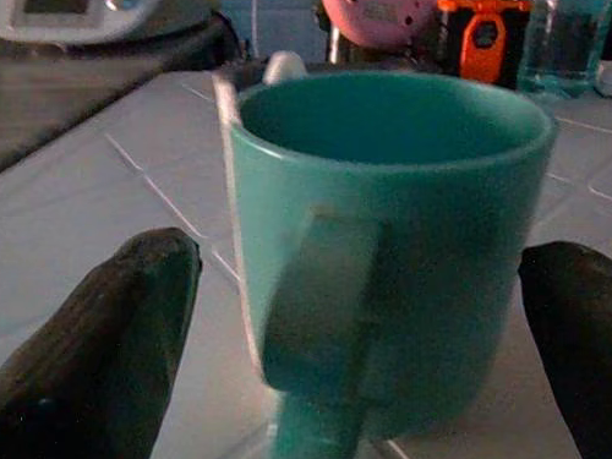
Of the two, pixel (x=69, y=224) and pixel (x=257, y=239), which one is farther back? Answer in a sentence.
Answer:
Pixel (x=69, y=224) sits farther back.
How far away does pixel (x=481, y=109) sit from the point where this was shot in cm? Tell me briefly.
Answer:
14.7 cm, roughly.
How far does pixel (x=121, y=348) lie from the point of view of this shot in cm? Answer in a sentence.
Answer:
That's 6.7 cm.
